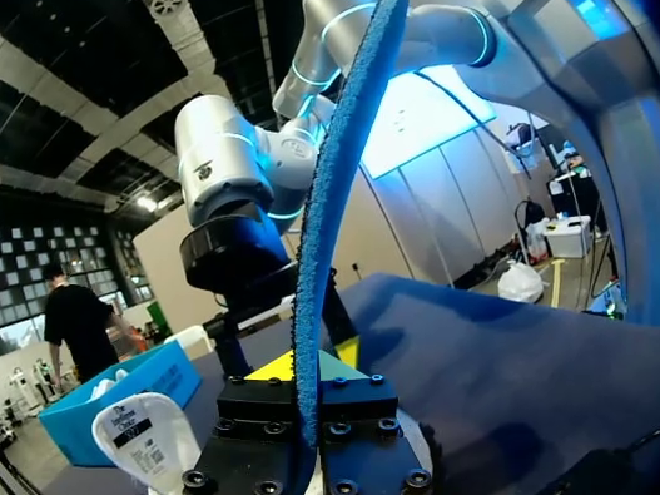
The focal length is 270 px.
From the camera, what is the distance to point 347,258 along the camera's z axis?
2136mm

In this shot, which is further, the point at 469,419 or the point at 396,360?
the point at 396,360

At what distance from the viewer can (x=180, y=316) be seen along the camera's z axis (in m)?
2.34

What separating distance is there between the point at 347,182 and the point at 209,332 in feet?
0.71

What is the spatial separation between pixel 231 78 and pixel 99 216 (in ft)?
19.17

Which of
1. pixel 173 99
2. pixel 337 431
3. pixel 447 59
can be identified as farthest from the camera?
pixel 173 99

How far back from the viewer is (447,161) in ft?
7.18

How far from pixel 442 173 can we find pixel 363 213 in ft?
2.81

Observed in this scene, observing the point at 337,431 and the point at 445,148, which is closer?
the point at 337,431

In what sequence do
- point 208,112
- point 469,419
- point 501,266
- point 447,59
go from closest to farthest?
1. point 469,419
2. point 208,112
3. point 447,59
4. point 501,266

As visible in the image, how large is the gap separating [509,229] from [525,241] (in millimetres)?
414

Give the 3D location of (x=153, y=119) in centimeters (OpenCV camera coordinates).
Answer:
(-410.5, -307.6, 470.4)

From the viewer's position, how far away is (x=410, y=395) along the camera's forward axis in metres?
0.27

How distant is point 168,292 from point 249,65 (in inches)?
203.67

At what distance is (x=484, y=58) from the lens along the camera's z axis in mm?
329

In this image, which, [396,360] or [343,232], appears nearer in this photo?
[396,360]

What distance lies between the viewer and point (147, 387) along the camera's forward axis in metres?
0.38

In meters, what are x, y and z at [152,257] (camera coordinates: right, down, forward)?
(-1.815, 0.100, 2.275)

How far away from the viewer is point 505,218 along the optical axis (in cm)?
225.9

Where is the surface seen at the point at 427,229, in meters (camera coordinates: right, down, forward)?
(0.837, -0.150, 2.157)

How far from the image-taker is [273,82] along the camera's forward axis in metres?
5.50

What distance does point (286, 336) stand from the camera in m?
0.73

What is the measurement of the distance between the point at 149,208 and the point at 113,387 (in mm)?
7921
